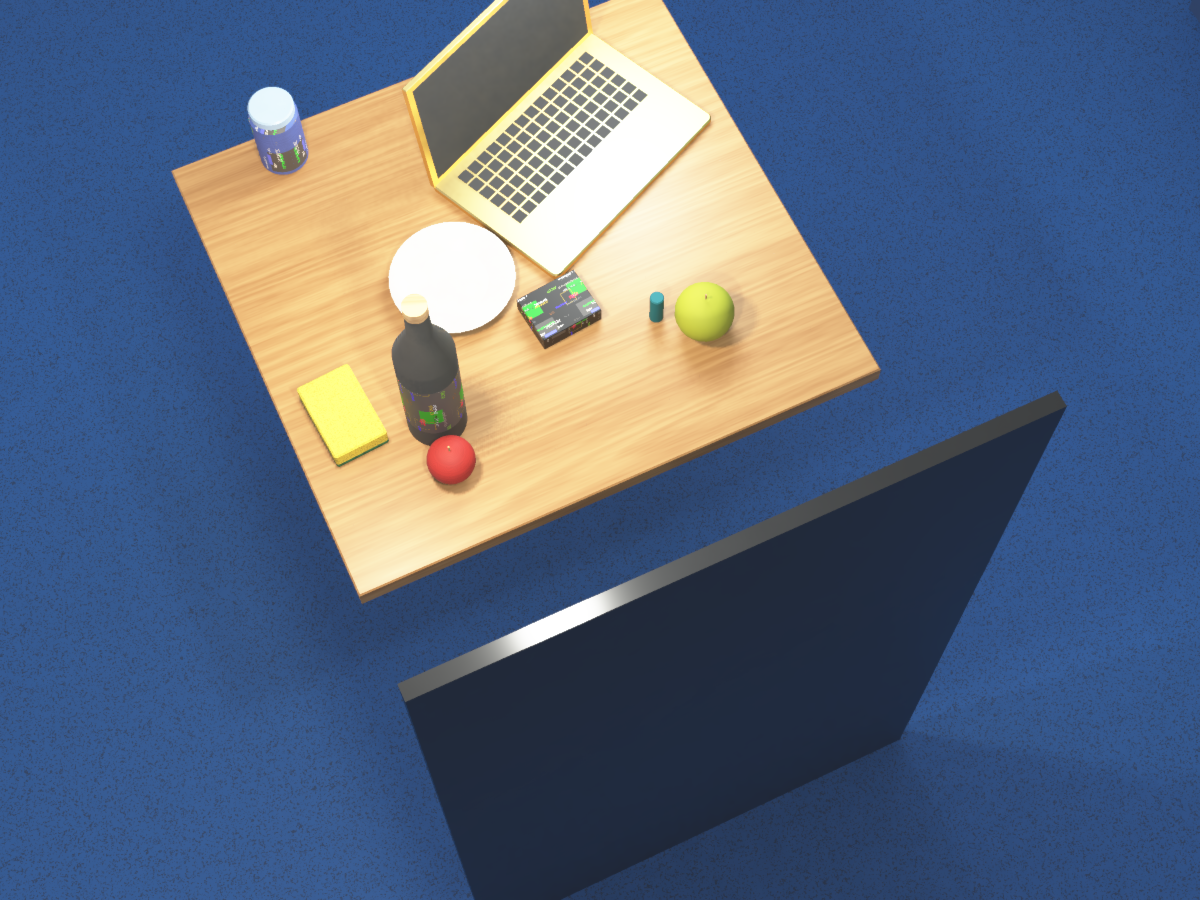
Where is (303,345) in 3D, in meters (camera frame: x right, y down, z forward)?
(-0.381, -0.134, 2.453)

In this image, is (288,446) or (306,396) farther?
(288,446)

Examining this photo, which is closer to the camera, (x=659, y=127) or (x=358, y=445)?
(x=358, y=445)

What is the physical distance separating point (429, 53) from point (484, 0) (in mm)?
162

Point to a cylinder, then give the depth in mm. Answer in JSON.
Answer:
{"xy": [656, 307], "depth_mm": 2422}

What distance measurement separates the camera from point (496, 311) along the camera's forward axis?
2.450 metres

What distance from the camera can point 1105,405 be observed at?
11.049 feet

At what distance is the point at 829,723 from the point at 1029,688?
0.535 meters

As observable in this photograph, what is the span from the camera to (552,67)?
2600 millimetres

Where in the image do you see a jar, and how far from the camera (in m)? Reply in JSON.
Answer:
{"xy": [277, 130], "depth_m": 2.463}

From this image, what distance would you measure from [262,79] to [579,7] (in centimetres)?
126.3

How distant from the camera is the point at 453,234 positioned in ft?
8.211

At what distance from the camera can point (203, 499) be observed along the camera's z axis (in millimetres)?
3309

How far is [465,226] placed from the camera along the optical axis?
250.3cm

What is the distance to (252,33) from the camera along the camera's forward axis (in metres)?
3.708

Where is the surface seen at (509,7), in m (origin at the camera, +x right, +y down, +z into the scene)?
(-0.115, -0.565, 2.437)

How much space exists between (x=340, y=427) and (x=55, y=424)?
1.184 meters

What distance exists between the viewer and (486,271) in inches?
98.03
